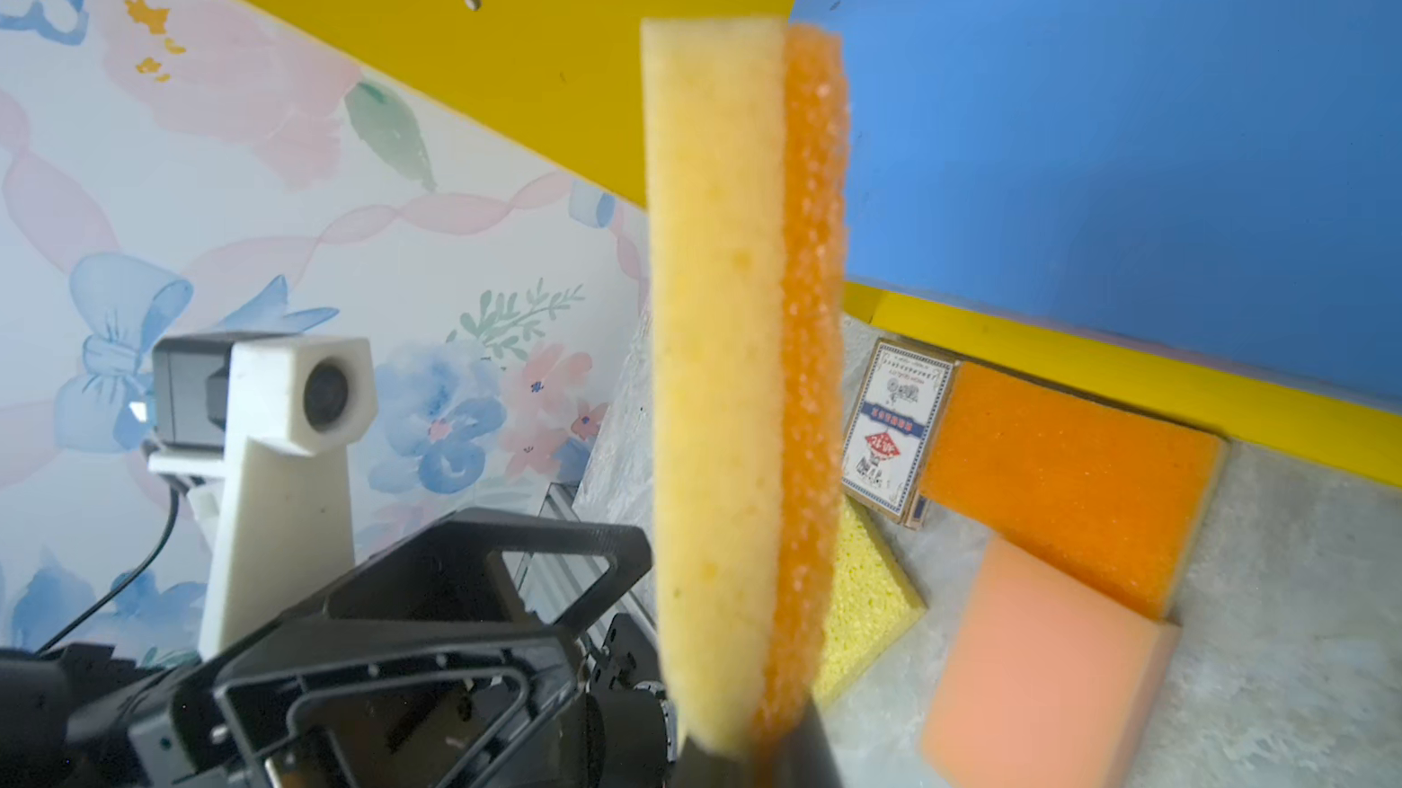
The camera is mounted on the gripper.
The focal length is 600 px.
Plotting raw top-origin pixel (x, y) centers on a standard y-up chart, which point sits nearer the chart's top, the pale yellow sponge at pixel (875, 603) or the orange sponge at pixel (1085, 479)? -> the pale yellow sponge
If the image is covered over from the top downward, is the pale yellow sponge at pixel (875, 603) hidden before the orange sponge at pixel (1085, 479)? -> no
